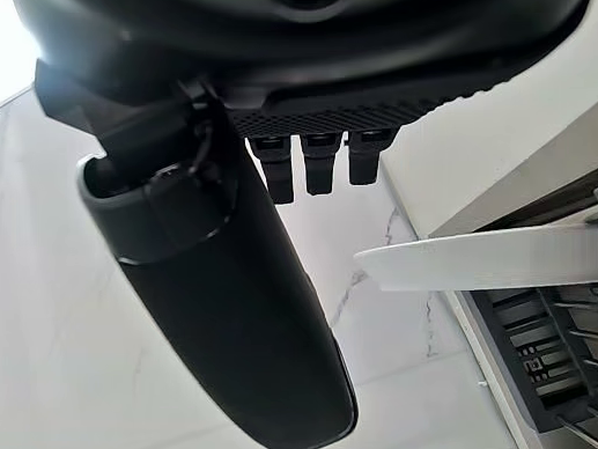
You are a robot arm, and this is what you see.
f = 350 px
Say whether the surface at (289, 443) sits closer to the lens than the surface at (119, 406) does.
yes

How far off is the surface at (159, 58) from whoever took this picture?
1.9 inches

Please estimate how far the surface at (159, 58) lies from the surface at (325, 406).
3.1 inches

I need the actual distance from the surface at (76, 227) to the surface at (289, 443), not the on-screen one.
29.5 inches

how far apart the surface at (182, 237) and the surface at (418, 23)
1.9 inches

